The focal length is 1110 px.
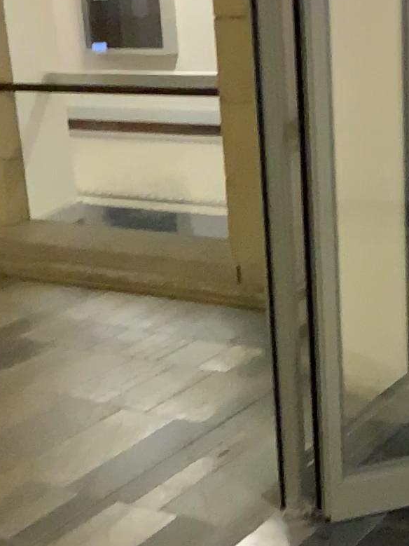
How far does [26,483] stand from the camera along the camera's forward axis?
3.63 m

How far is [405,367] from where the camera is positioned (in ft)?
12.6

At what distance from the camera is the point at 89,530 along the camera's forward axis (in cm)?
328

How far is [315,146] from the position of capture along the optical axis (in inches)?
113

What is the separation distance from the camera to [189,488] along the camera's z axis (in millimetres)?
3504

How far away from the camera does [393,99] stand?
3.62 metres

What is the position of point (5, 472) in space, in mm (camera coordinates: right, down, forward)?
(-649, 656, 3724)

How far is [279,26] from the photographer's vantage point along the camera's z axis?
9.32 ft

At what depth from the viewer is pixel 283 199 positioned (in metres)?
2.92

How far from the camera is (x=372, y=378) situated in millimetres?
3809
